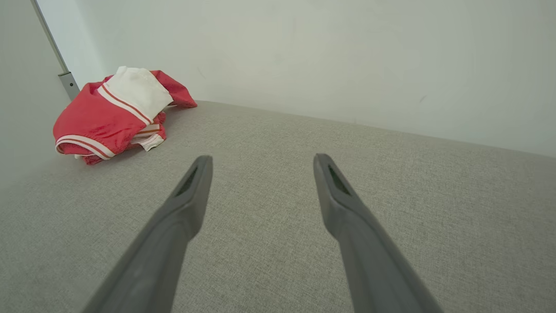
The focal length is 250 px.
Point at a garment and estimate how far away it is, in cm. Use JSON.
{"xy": [117, 110], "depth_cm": 37.9}
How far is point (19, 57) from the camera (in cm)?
80.8
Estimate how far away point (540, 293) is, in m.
0.164
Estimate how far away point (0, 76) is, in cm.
78.0
